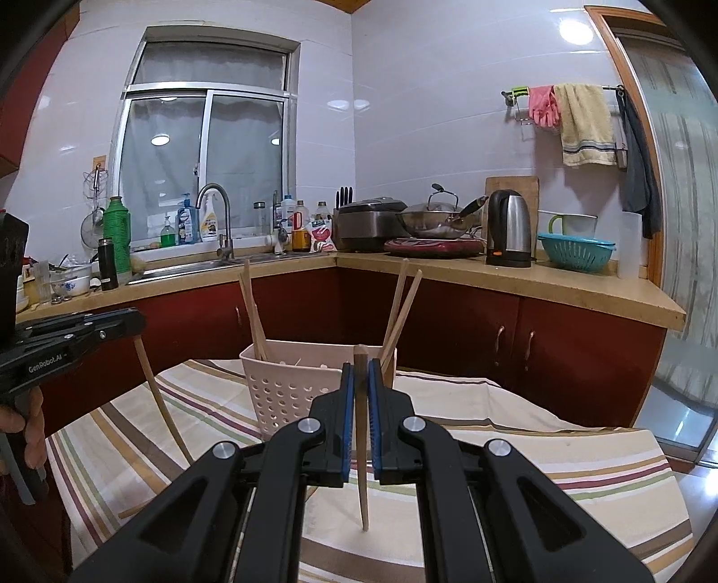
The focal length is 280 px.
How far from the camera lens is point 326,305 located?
1092 mm

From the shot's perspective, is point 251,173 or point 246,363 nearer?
point 246,363

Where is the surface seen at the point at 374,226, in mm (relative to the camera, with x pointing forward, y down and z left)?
(1126, -319, -62)

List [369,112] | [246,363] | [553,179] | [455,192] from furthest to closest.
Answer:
[369,112]
[455,192]
[553,179]
[246,363]

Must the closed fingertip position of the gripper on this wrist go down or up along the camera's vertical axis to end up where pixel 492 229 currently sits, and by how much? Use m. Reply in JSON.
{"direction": "up", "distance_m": 0.248}

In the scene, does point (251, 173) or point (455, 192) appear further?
point (251, 173)

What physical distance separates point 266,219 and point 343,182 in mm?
590

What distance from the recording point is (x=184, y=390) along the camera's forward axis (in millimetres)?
464

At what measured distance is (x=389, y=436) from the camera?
0.078m

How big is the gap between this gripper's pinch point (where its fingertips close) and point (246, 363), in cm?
22.9

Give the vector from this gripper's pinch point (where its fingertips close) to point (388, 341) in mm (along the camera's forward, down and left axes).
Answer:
(189, 9, -32)

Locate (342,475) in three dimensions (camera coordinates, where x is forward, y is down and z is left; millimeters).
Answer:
(66, 48, 5)

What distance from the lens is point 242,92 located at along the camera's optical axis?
4.022 feet

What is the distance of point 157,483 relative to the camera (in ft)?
0.754

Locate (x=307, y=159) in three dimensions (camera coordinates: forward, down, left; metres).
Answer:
(1.511, -0.882, 0.326)

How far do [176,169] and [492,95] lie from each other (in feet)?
5.620

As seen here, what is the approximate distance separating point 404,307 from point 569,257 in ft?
2.334

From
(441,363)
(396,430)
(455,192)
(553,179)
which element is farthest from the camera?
(455,192)

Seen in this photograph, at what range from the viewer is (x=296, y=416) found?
1.025 feet

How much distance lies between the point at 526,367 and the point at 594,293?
245 mm

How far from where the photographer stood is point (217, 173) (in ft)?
4.403

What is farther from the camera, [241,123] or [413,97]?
[241,123]

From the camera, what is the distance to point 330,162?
5.291 ft

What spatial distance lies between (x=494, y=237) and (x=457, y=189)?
0.607 m

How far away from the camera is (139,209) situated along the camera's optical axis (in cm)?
110.9

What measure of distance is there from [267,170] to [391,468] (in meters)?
1.822

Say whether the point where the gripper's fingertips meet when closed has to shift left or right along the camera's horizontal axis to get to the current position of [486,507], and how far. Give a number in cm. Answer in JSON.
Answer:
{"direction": "right", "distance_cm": 3.4}
